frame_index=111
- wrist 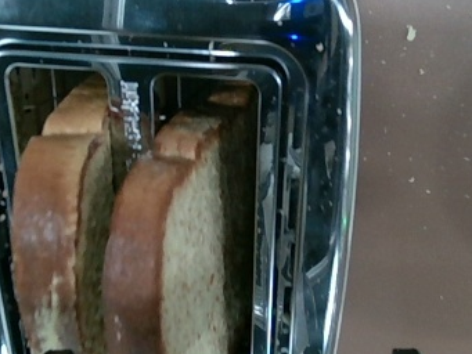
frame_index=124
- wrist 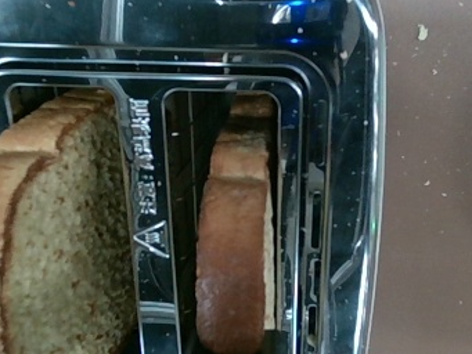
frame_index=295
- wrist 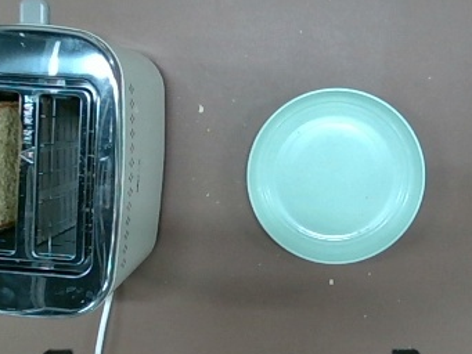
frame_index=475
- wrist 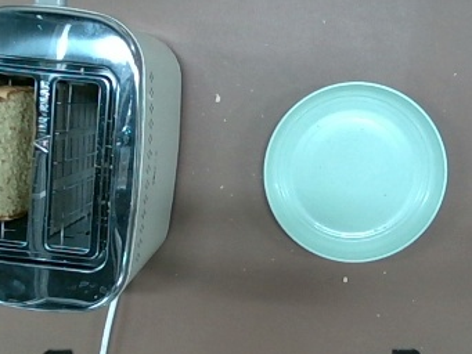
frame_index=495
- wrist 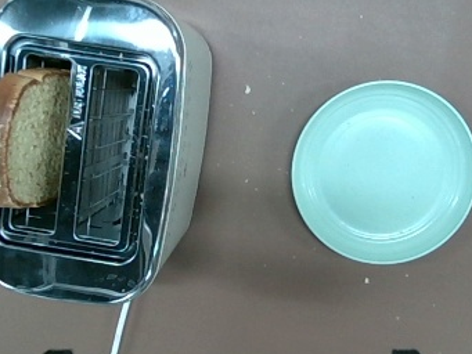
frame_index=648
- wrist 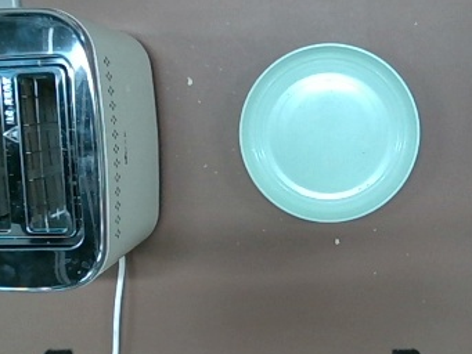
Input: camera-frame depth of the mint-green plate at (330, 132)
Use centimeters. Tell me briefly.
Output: Somewhere near 60.2 cm.
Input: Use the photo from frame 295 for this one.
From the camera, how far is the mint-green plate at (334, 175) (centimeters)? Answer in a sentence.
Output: It's about 61.1 cm away.
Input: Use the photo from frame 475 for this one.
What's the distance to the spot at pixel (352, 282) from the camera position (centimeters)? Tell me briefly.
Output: Somewhere near 61.9 cm.
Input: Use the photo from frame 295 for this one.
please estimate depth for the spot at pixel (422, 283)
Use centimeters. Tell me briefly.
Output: Looks like 62.5 cm.
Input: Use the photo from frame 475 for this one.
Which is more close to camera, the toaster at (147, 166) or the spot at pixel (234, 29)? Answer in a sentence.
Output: It's the toaster at (147, 166).
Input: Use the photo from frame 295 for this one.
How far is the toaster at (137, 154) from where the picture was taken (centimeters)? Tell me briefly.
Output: Approximately 50.6 cm.
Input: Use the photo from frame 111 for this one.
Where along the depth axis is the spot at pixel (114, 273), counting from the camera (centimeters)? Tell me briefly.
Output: Close to 16.1 cm.
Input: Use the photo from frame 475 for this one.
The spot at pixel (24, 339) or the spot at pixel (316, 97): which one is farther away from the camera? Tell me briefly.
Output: Probably the spot at pixel (24, 339).
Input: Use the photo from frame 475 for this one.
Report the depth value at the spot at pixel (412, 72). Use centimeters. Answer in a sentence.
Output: It's 57.8 cm away.
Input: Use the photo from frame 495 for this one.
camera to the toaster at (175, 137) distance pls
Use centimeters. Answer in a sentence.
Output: The depth is 41.7 cm.
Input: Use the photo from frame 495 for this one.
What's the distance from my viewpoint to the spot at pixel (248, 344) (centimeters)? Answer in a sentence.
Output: The camera is 63.4 cm from the spot at pixel (248, 344).
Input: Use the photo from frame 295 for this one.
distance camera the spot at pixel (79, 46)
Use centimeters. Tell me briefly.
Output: Depth: 44.2 cm.
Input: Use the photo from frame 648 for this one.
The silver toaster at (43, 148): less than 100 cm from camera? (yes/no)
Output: yes
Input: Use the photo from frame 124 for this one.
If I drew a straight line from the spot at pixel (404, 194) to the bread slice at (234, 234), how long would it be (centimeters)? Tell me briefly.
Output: Just about 24.6 cm.
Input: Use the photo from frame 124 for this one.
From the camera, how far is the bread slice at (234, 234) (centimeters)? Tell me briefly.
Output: 14.2 cm.
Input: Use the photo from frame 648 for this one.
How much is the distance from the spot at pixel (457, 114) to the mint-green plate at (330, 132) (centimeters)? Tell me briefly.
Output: Just about 14.5 cm.
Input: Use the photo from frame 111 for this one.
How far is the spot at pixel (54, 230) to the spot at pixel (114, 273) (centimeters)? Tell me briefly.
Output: Roughly 2.2 cm.
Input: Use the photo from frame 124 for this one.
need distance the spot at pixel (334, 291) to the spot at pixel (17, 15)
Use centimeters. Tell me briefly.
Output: Around 13.5 cm.
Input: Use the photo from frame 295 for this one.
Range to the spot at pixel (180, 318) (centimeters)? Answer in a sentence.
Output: The camera is 65.6 cm from the spot at pixel (180, 318).
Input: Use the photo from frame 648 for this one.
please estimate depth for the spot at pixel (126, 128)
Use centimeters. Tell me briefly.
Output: Somewhere near 52.8 cm.
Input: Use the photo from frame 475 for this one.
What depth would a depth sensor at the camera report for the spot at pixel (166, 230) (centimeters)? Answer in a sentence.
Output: Its depth is about 60.6 cm.
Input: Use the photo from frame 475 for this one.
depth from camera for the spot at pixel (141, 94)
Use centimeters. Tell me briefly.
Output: Roughly 42.8 cm from the viewpoint.
